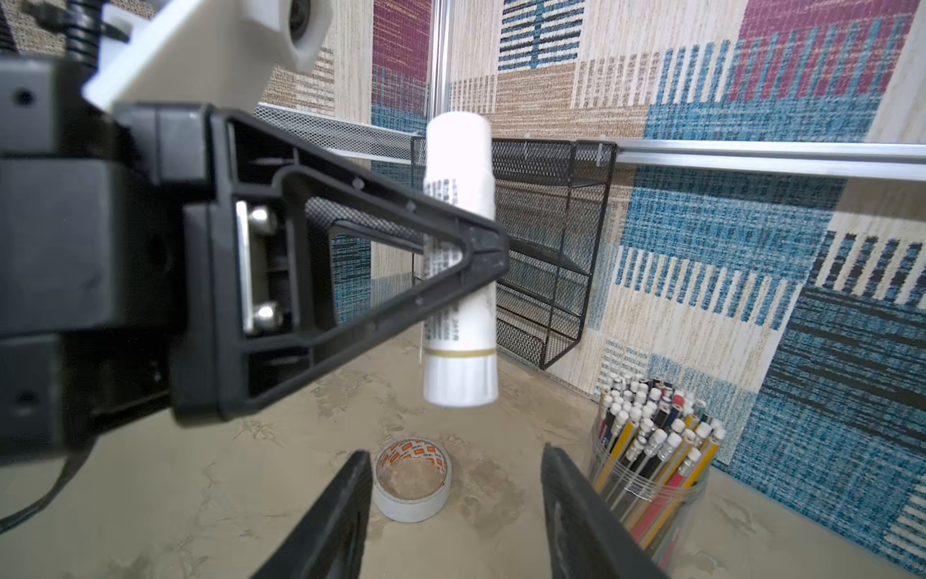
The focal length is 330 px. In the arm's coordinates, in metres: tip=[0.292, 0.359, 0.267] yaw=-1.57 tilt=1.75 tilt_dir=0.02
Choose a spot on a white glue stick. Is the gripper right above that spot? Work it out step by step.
White glue stick: pixel (458, 310)
Going straight down, the gripper lands: below the image
Error right in the image ≈ -0.002 m
Error up in the image ≈ 0.020 m
Image right, in the arm's axes = (cos(yaw), sin(yaw)) = (cos(-1.57), sin(-1.57)) = (0.001, -1.000)
Image up, in the arm's axes = (-sin(yaw), cos(yaw)) = (1.000, 0.001)
Move = error right * image right + error up * image up = -0.002 * (0.001, -1.000) + 0.020 * (1.000, 0.001) = (0.020, 0.002) m
Target = tip + move = (0.292, 0.359) + (0.020, 0.002) = (0.312, 0.361) m
Length of the move = sqrt(0.020^2 + 0.002^2) = 0.02010 m
Lined up (within 0.02 m)? 0.02010 >= 0.02, so no
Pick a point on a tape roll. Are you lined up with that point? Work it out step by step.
Tape roll: pixel (411, 484)
Going straight down, the gripper lands: below the image
Error right in the image ≈ -0.028 m
Error up in the image ≈ 0.228 m
Image right, in the arm's axes = (cos(yaw), sin(yaw)) = (cos(-1.57), sin(-1.57)) = (0.001, -1.000)
Image up, in the arm's axes = (-sin(yaw), cos(yaw)) = (1.000, 0.001)
Move = error right * image right + error up * image up = -0.028 * (0.001, -1.000) + 0.228 * (1.000, 0.001) = (0.228, 0.028) m
Target = tip + move = (0.292, 0.359) + (0.228, 0.028) = (0.520, 0.387) m
Length of the move = sqrt(0.228^2 + 0.028^2) = 0.230 m
Lined up (within 0.02 m)? 0.230 >= 0.02, so no
